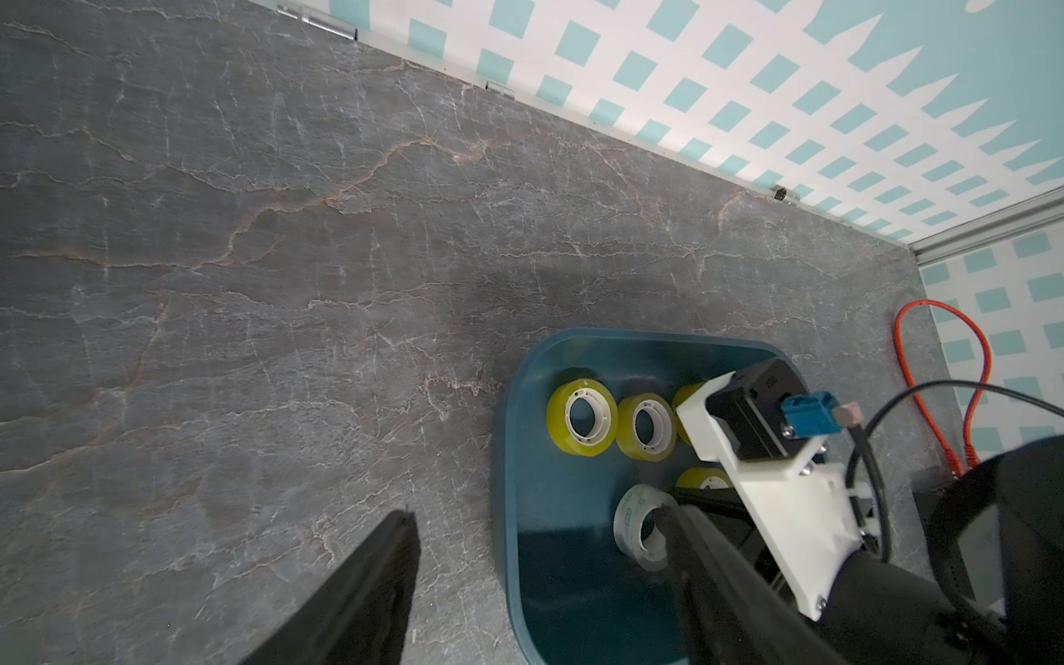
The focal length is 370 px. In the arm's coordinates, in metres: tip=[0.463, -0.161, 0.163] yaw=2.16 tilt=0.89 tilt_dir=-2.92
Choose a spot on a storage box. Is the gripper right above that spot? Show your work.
Storage box: pixel (511, 489)
Where the gripper would land: (437, 493)
Error right in the picture ≈ 0.024 m
Error up in the picture ≈ 0.006 m
Picture right, in the arm's axes = (cos(yaw), sin(yaw)) = (cos(2.16), sin(2.16)) = (-0.556, 0.831)
Picture up, in the arm's axes = (-sin(yaw), cos(yaw)) = (-0.831, -0.556)
Move = error right × picture right + error up × picture up = 0.024 × (-0.556, 0.831) + 0.006 × (-0.831, -0.556) = (-0.018, 0.017) m
Target = tip + move = (0.463, -0.161) + (-0.018, 0.017) = (0.445, -0.144) m
Length of the move = √((-0.018)² + 0.017²) = 0.025 m
Lined up (within 0.02 m)? 0.025 ≥ 0.02, so no
